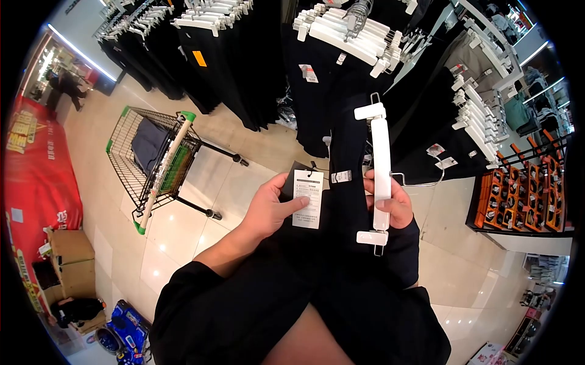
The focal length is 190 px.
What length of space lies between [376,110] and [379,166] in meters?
0.107

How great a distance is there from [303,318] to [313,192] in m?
0.207

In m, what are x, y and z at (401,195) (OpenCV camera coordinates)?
(0.193, 0.029, 0.296)

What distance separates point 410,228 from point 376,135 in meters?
0.187

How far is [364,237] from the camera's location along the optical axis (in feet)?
1.073

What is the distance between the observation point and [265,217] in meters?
0.314

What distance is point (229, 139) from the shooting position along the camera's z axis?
160.5 centimetres

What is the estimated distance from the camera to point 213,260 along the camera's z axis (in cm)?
32.7

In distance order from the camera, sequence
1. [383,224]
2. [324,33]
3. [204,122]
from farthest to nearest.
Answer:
[204,122] > [324,33] > [383,224]

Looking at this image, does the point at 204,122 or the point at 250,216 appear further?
the point at 204,122

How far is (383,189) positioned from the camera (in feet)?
1.002

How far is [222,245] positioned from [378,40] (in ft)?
2.189

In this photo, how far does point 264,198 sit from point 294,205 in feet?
0.177

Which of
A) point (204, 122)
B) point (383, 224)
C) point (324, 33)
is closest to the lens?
point (383, 224)

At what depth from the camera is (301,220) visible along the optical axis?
0.345 meters

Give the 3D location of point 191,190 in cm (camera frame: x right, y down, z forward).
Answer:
(-87.8, 9.9, 144.1)

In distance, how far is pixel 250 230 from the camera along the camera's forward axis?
1.054 feet

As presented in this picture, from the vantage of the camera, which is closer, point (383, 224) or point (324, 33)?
point (383, 224)

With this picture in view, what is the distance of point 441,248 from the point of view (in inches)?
53.04

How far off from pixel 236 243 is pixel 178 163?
33.63 inches

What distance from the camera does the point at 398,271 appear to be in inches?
12.38

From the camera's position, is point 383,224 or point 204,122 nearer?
point 383,224

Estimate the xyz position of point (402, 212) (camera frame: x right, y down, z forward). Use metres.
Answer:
(0.181, 0.056, 0.274)
